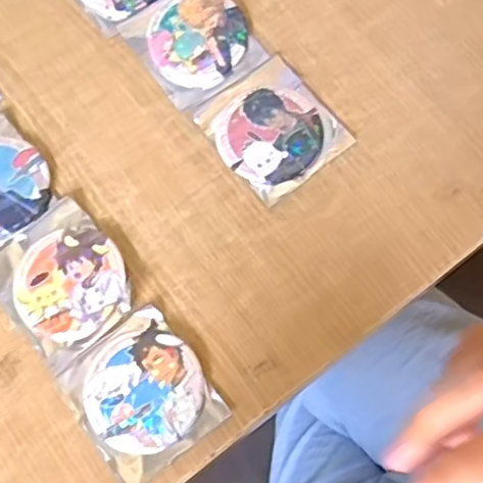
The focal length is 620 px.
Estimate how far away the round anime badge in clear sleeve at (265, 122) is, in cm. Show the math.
Endpoints: (234, 84), (308, 180)
Actual size ≈ 7.4 cm
Size in pixels = sqrt((308 - 234)^2 + (180 - 84)^2) = 121 px
Distance from the camera = focal length * actual size / size in pixels = 620 * 7.4 / 121 = 37.9 cm
